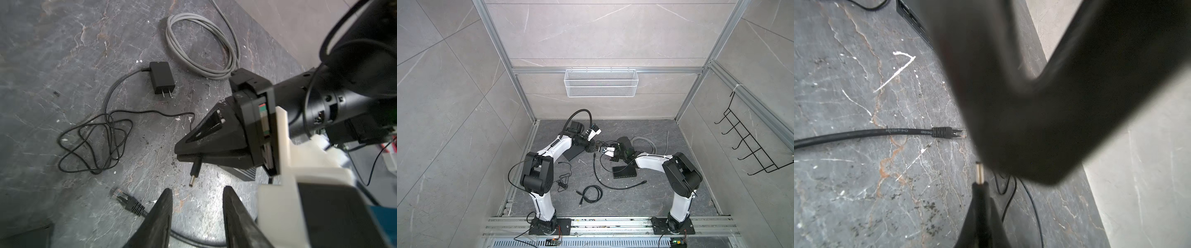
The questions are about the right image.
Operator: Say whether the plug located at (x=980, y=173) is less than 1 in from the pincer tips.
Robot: No.
